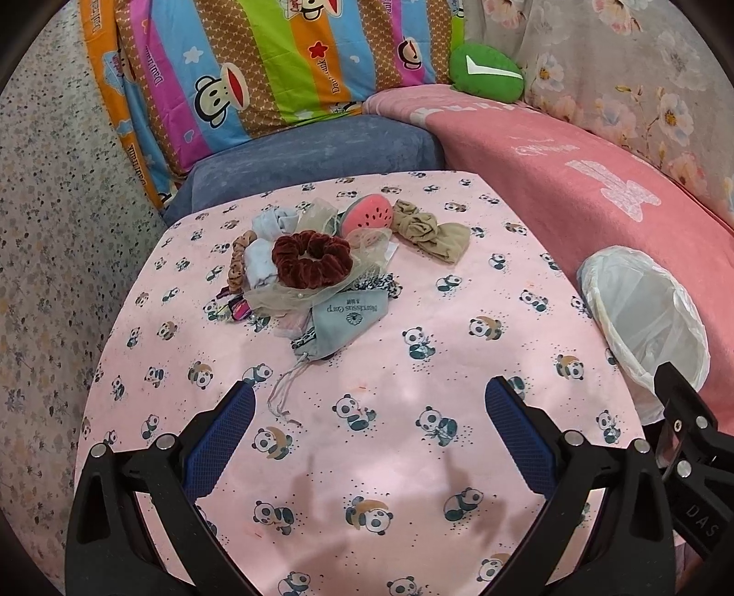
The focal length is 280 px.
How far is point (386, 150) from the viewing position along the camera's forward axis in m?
0.703

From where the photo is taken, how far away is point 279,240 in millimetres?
279

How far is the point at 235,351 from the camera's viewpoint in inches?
10.80

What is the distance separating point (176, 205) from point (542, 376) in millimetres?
1066

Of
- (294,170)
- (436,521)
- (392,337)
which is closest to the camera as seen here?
(436,521)

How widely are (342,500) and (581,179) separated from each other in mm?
628

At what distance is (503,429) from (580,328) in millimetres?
247

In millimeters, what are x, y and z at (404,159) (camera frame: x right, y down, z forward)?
(103, -392, 731)

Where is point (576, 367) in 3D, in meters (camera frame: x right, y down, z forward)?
(0.212, 0.071, 0.223)

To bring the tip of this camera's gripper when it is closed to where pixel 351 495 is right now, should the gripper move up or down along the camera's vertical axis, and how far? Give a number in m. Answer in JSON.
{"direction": "down", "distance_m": 0.117}

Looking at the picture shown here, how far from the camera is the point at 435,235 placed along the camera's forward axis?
0.320 meters

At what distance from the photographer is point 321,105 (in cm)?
85.1

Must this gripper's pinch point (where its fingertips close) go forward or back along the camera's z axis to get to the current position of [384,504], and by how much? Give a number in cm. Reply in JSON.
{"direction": "forward", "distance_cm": 4.1}

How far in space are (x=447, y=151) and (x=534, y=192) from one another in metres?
0.331

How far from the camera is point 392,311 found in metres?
0.292

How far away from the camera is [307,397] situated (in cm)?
23.8

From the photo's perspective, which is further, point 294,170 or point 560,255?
point 294,170

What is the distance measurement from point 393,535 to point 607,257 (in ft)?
1.396

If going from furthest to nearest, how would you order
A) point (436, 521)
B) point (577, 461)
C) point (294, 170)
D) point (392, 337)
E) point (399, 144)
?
point (399, 144) > point (294, 170) > point (392, 337) > point (436, 521) > point (577, 461)

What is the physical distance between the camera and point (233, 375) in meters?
0.256

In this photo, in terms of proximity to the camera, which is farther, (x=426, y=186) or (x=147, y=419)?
(x=426, y=186)

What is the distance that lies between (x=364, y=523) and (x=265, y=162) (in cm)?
74.1

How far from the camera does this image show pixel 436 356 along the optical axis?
253 millimetres

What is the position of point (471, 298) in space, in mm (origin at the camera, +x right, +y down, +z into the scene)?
(113, 1, 294)

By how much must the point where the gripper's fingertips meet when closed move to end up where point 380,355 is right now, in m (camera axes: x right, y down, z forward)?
(0.012, 0.019, 0.130)

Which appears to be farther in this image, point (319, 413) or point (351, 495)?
point (319, 413)

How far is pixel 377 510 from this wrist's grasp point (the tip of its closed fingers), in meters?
0.131
